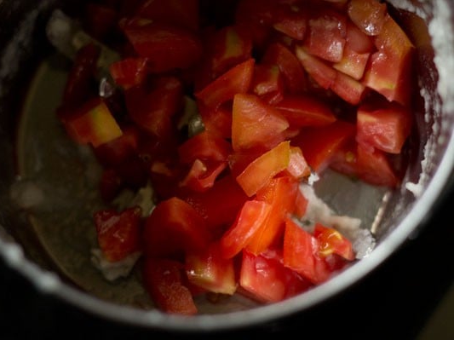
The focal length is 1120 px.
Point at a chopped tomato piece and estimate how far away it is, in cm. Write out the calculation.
Location: (391, 64)
Endpoints: (389, 15), (391, 100)
Span in the image = √((391 − 389)² + (100 − 15)²) = 85 px
True span ≈ 3.0 cm
Depth = focal length × true span / span in the image = 1120 × 3.0 / 85 = 39.5 cm
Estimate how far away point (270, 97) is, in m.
0.404
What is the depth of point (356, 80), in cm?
40.5
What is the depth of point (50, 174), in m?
0.422
